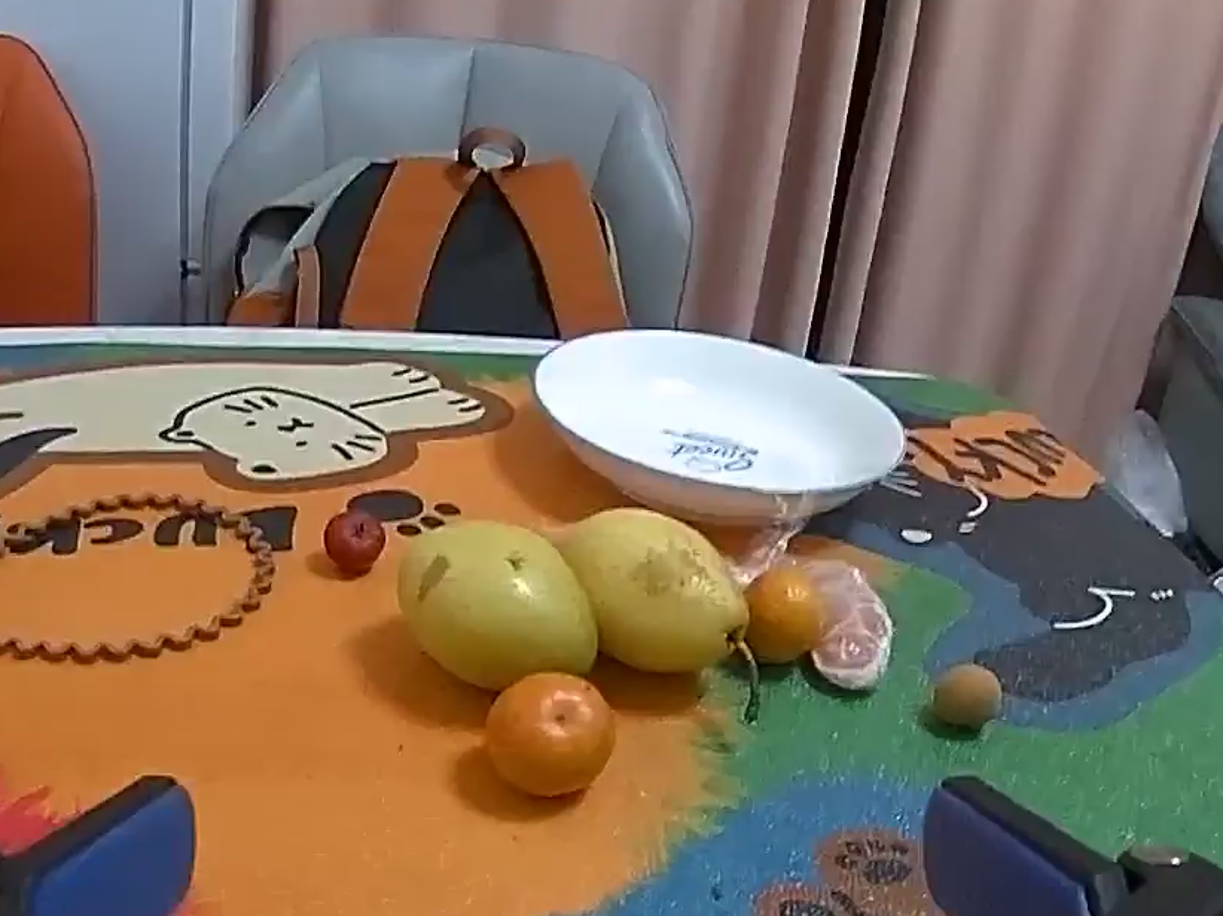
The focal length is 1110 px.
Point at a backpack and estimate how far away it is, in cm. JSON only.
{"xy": [488, 238], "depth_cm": 97.9}
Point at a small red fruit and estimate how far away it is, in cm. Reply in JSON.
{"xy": [356, 540], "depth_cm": 47.2}
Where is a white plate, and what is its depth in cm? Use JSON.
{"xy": [704, 426], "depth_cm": 64.6}
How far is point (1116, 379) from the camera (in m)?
2.162
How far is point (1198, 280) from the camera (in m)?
2.100
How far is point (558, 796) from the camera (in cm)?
37.7
